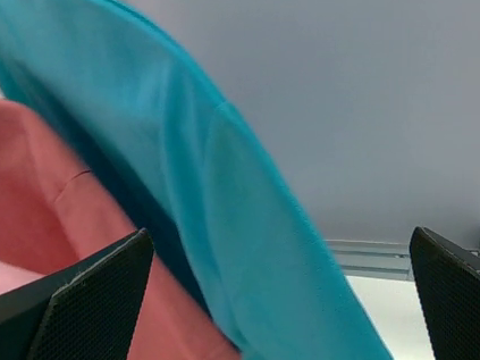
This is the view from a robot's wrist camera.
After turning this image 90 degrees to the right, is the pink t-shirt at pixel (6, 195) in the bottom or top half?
top

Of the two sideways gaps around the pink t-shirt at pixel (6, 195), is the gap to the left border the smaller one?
yes

